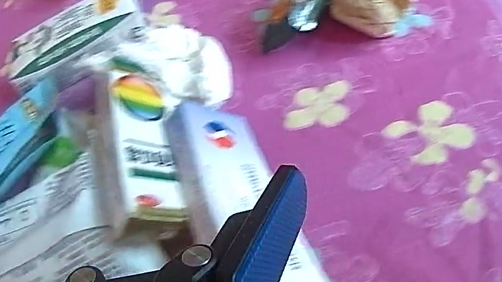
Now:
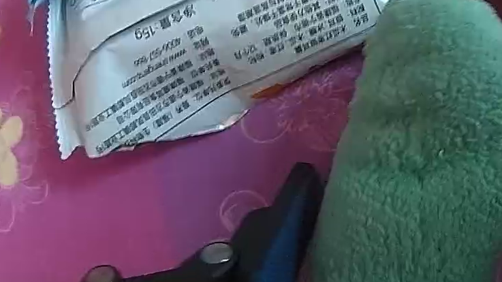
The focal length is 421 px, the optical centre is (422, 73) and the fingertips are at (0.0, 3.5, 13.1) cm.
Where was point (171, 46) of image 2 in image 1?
out of view
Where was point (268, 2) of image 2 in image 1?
[69, 265]
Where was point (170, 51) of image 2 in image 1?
out of view
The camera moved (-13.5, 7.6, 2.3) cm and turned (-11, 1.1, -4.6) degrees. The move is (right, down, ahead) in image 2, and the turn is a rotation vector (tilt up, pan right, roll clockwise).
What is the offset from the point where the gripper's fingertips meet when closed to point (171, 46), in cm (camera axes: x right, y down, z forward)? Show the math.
Same point in image 1: out of view, so can't triangulate
Depth by eye ≈ 11.1 cm
Right of the camera ≈ -7.6 cm
Down from the camera ≈ -0.8 cm
Offset = (right, down, depth) − fingertips = (-7.6, -0.8, 11.1) − (0.0, 3.5, 13.1) = (-7.6, -4.3, -2.0) cm
If I closed now, would that point be between the fingertips? no
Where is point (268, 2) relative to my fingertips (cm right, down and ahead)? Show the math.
Same point in image 1: (69, 265)
Lens distortion: too large to triangulate
Depth by eye ≈ 12.3 cm
Right of the camera ≈ -4.8 cm
Down from the camera ≈ -2.2 cm
Offset = (right, down, depth) − fingertips = (-4.8, -2.2, 12.3) − (0.0, 3.5, 13.1) = (-4.8, -5.7, -0.8) cm
If I closed now, would that point be between the fingertips? no
